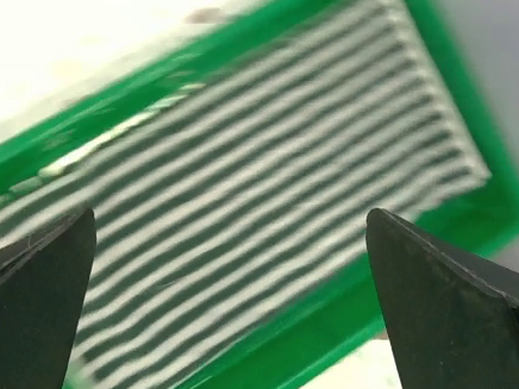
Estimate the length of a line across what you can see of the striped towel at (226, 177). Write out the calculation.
Actual size: about 18.2 cm
Endpoints: (173, 98), (303, 292)
Size in the image = sqrt((303 - 173)^2 + (292 - 98)^2) = 234 px
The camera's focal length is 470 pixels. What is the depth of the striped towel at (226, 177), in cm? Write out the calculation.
Depth = focal length * actual size / size in the image = 470 * 18.2 / 234 = 36.6 cm
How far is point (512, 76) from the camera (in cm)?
30.9
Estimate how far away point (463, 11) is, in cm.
31.4
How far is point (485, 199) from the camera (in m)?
0.380
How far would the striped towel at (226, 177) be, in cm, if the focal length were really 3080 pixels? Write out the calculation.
Depth = focal length * actual size / size in the image = 3080 * 18.2 / 234 = 239.6 cm
